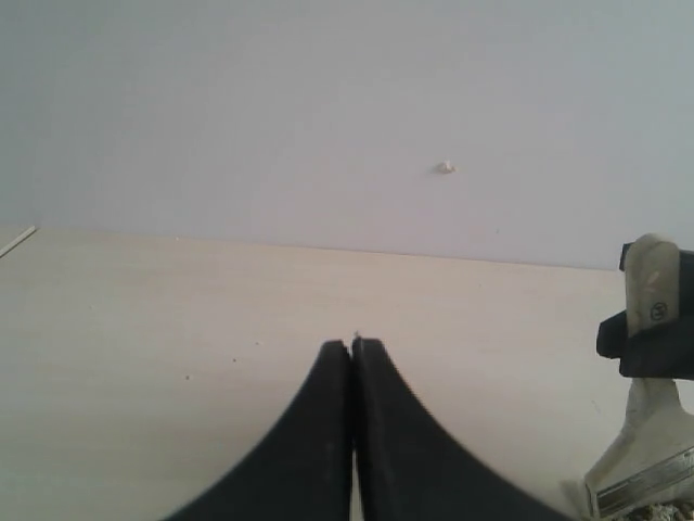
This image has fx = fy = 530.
[request] does the point at <226, 493> sit closer to the lens than the point at <381, 144> does
[reply] Yes.
[request] Determine the additional camera distance of the point at <593, 303> over the point at <41, 303>. (Unit: centimetres) Round it. Reply in plain English.
[reply] The point at <593, 303> is 9 centimeters farther back.
[request] Between the point at <593, 303> and the point at <381, 144>, how far is it? (Unit: centimetres) Round it. Reply in plain English.
[reply] Looks like 32 centimeters.
[request] I want to know how far the point at <240, 121> is from the camera. (Unit: centimetres) Round it. Reply in plain English.
[reply] Estimated at 65 centimeters.
[request] What's the camera depth reading for the point at <76, 71>? (Unit: centimetres) Round it. Reply in plain English.
[reply] About 63 centimeters from the camera.
[request] How far does the camera sit from the point at <261, 338>? (Unit: centimetres) Round it. Reply in plain English.
[reply] Maybe 52 centimeters.
